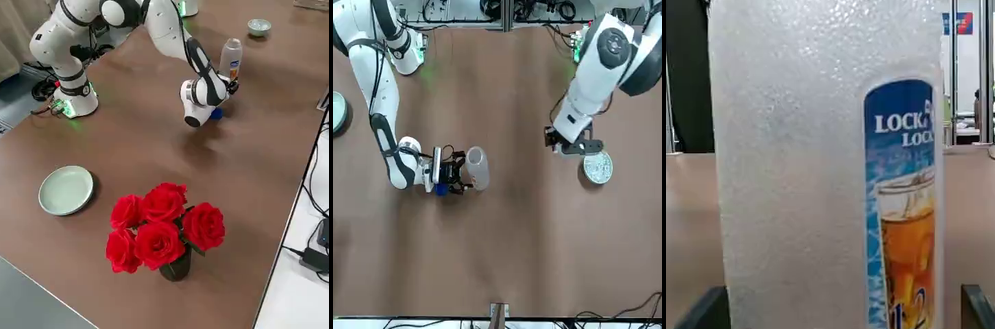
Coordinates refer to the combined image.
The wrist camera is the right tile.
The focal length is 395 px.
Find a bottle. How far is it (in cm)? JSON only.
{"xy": [829, 149], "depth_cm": 12.0}
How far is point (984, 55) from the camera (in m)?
1.36
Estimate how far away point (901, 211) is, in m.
0.13
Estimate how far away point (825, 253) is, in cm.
12.5
